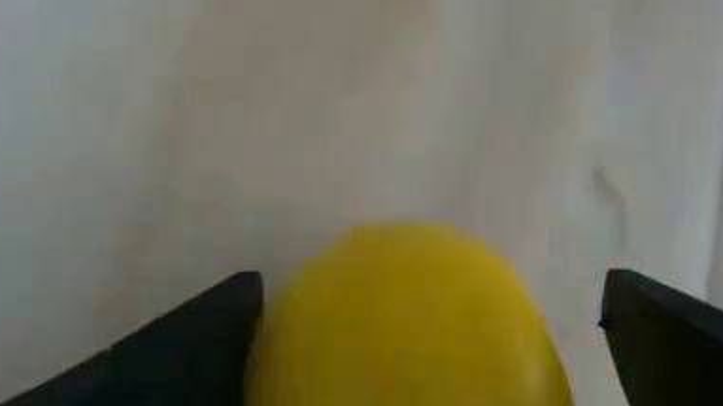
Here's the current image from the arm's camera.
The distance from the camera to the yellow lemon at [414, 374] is 8.6 cm.
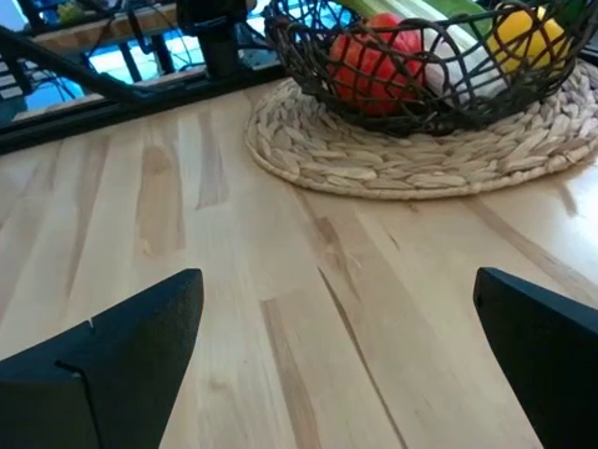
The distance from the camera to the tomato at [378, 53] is 30.8 cm.
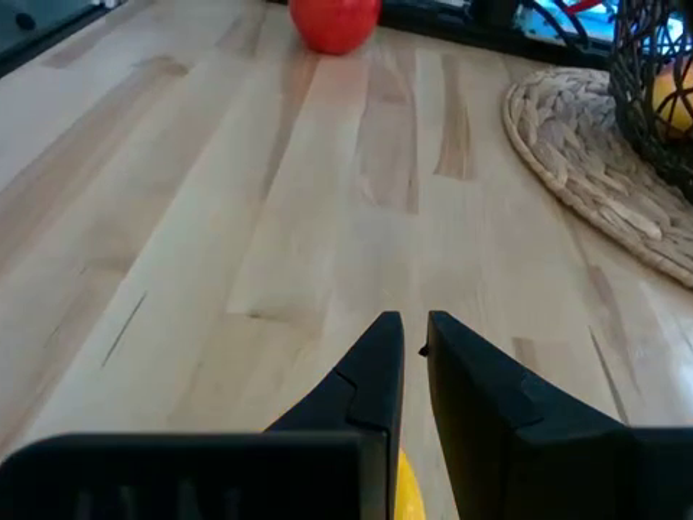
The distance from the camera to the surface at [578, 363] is 20.7 cm.
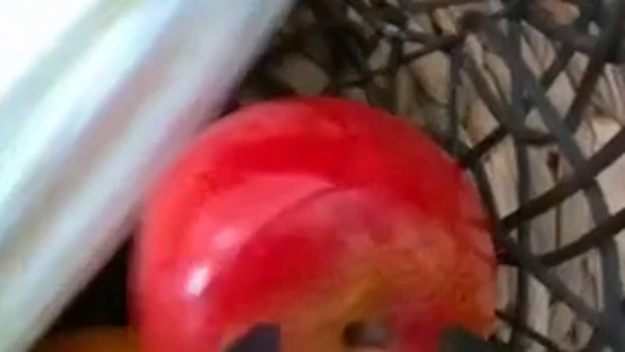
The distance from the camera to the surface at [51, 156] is 15.0 cm.
